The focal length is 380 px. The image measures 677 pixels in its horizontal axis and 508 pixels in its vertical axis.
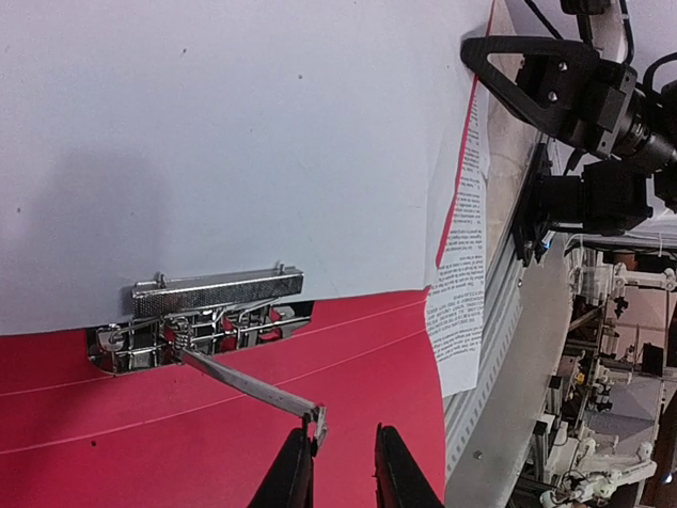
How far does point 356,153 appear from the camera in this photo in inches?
6.44

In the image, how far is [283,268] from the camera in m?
0.15

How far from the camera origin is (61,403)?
9.3 centimetres

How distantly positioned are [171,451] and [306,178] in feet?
0.40

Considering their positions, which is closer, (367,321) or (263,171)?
(263,171)

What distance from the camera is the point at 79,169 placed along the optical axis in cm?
9.2

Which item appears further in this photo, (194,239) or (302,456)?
(194,239)

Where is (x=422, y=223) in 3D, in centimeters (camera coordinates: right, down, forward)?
(4.8, -1.8, 21.4)

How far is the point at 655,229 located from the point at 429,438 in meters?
0.63

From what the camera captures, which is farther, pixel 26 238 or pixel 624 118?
pixel 624 118

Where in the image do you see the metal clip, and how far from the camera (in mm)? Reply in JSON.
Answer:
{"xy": [215, 291], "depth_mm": 124}

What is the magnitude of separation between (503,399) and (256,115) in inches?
17.91

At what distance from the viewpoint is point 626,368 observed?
263.5cm

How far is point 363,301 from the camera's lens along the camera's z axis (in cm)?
20.1

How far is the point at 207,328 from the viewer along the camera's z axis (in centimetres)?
12.8

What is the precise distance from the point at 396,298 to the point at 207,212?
0.13 m

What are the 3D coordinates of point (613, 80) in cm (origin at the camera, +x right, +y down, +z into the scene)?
(16.6, -10.5, 16.9)

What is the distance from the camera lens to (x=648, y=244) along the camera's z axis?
21.74 inches
